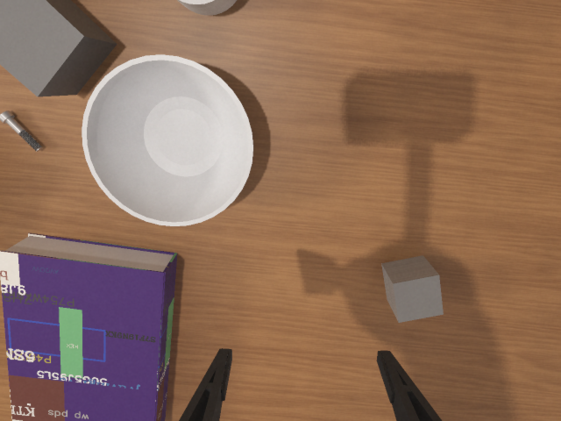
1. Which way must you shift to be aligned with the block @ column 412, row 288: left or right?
right
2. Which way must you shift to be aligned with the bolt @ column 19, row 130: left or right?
left
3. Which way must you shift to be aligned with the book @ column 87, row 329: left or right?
left
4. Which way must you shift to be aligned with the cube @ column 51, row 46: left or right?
left
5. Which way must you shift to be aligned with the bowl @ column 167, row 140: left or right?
left
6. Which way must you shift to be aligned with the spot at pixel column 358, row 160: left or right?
right
